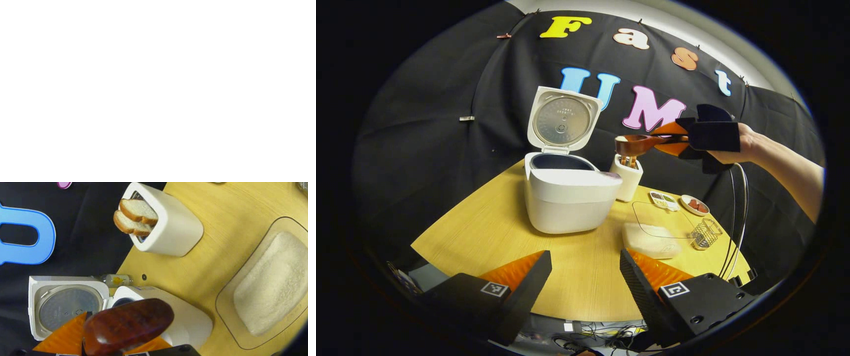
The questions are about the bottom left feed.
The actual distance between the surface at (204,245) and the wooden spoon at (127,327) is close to 368mm.
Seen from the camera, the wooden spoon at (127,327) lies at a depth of 86mm.
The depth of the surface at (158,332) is 96mm.
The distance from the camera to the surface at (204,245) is 404mm.
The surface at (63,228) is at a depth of 484mm.
